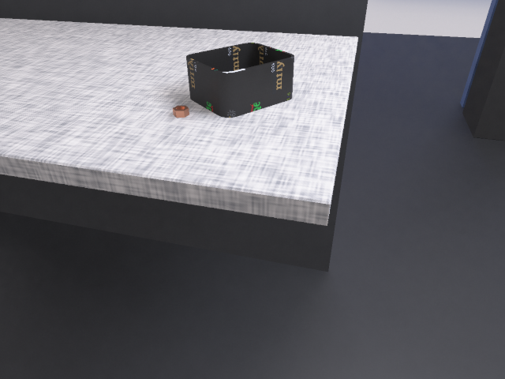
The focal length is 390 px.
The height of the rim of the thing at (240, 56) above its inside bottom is 6 centimetres.
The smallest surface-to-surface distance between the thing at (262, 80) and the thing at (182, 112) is 3 centimetres.
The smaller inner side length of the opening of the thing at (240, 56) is 10 centimetres.
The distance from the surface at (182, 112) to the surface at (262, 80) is 12 centimetres.
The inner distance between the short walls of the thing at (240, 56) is 12 centimetres.
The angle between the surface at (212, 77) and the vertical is 0°.
